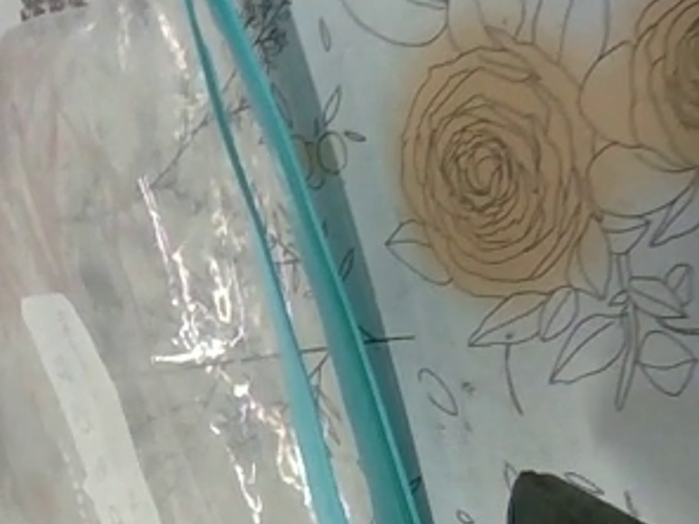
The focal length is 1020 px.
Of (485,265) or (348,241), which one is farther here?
(348,241)

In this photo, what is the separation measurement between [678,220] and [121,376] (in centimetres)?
17.5

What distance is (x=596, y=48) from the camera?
0.155 metres

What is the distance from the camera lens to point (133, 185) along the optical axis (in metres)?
0.256

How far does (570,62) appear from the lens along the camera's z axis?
15.8 cm

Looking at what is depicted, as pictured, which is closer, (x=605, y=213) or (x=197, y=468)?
(x=605, y=213)

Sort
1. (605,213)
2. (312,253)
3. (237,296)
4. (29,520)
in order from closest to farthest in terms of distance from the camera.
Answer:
(605,213) < (312,253) < (237,296) < (29,520)

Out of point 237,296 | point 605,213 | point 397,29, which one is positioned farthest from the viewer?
point 237,296

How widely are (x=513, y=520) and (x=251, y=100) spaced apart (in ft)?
0.331

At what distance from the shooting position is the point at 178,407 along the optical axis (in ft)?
0.863

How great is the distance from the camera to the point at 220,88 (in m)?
0.221

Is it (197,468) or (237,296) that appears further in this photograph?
(197,468)

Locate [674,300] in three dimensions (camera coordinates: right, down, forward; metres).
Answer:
(0.046, 0.006, 0.153)

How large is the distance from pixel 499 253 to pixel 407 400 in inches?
1.52

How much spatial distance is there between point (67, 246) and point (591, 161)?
176 mm

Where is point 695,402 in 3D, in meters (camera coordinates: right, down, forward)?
(0.050, 0.021, 0.154)

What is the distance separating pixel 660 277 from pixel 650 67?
1.16 inches

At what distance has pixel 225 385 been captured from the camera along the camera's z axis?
0.801 ft

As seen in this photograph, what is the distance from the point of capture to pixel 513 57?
166mm

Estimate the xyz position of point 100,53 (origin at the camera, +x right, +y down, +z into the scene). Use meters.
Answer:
(-0.062, -0.052, 0.254)

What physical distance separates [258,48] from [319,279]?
0.159ft

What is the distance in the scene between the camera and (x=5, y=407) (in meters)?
0.352

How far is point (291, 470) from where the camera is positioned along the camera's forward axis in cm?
23.1
